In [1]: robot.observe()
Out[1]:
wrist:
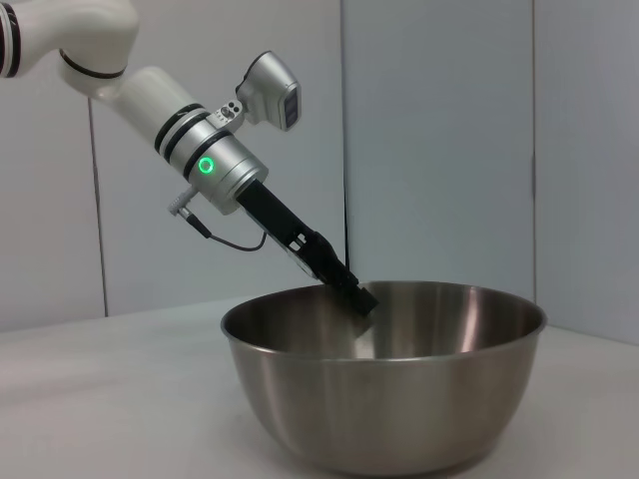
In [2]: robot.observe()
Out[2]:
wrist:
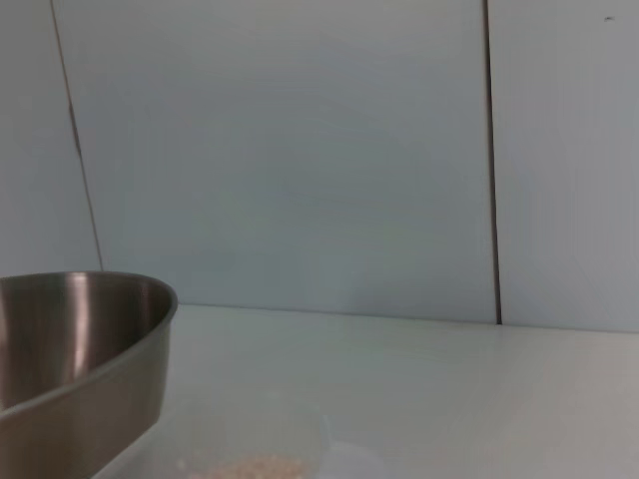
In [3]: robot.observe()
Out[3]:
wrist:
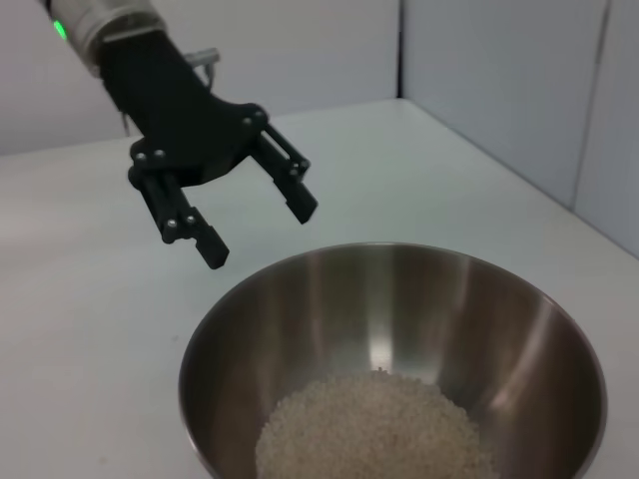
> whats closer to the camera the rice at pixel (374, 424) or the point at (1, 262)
Going with the rice at pixel (374, 424).
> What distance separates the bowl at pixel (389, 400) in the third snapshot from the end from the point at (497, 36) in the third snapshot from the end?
It comes to 54.8 cm.
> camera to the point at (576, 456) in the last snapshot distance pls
The depth is 28.8 cm.
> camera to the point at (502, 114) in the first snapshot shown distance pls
Estimated at 74.0 cm.
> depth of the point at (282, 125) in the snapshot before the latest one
Roughly 49.2 cm from the viewpoint.
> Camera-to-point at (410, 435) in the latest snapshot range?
It's about 38.6 cm away.
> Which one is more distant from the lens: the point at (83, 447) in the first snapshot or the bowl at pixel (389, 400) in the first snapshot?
Probably the point at (83, 447) in the first snapshot.
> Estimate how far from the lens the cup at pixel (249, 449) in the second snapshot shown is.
It's roughly 33.2 cm from the lens.
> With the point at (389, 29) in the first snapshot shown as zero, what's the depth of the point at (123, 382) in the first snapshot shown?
Estimated -32.7 cm.
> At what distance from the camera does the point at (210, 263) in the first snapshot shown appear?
Its depth is about 92.7 cm.
